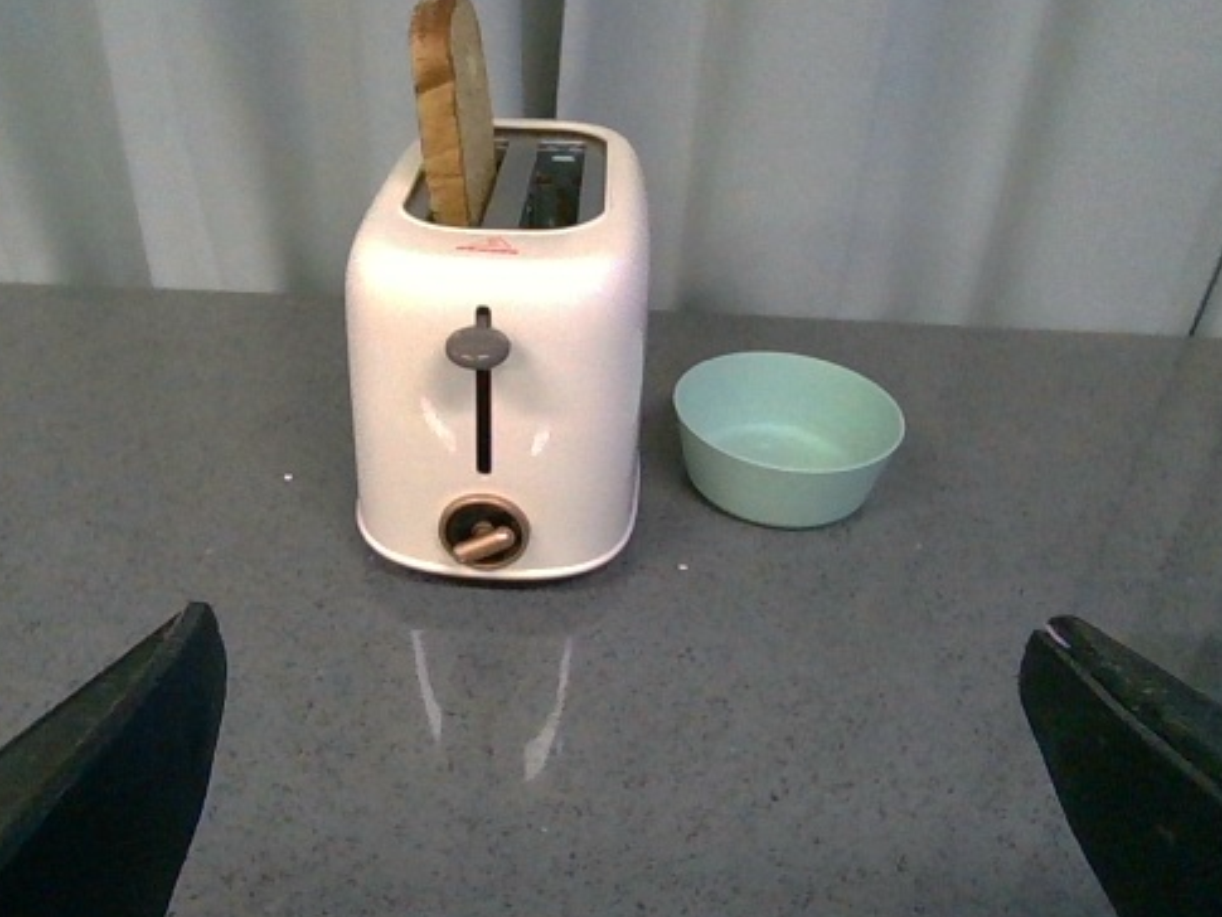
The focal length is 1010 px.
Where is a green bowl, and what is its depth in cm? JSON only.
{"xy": [792, 434], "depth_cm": 58.3}
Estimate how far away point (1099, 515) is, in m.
0.53
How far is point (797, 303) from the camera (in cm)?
73.8
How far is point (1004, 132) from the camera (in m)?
0.66
